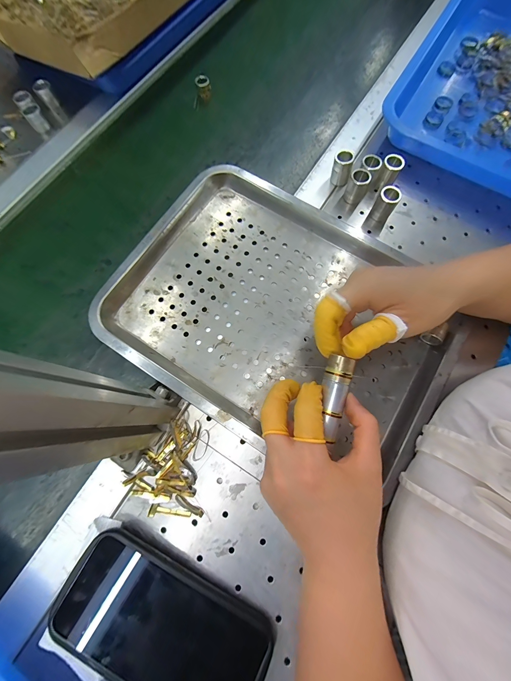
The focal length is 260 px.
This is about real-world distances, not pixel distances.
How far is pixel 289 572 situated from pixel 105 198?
46.3cm

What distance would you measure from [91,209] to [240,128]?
240mm

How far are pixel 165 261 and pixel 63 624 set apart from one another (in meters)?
0.329

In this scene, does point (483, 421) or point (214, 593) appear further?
point (214, 593)

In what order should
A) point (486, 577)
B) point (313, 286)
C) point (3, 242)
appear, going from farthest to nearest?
point (3, 242) > point (313, 286) > point (486, 577)

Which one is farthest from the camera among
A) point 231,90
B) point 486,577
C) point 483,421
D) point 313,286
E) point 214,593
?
point 231,90

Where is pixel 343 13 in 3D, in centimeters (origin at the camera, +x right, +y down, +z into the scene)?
(15.7, -58.6, 47.5)

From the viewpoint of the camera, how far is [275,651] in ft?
0.698

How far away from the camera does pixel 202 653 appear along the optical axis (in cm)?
20.8

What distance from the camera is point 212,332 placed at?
285 millimetres

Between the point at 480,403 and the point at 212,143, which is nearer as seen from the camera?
the point at 480,403

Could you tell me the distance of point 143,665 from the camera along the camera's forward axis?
199mm

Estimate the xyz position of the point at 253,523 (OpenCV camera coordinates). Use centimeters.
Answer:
(-0.2, 16.3, 23.7)

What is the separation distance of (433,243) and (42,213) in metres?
0.496

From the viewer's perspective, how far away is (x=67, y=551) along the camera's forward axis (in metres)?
0.233

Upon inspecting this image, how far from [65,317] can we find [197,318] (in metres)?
0.158

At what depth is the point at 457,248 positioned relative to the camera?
0.314 m

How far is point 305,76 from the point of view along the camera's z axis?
0.417 m

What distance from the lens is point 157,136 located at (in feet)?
1.243

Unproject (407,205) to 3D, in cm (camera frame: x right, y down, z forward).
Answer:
(18.9, -16.9, 33.0)

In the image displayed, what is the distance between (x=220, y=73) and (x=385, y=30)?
0.289 metres

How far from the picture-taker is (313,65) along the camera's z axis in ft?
1.389

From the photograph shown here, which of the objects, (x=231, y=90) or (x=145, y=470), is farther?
(x=231, y=90)
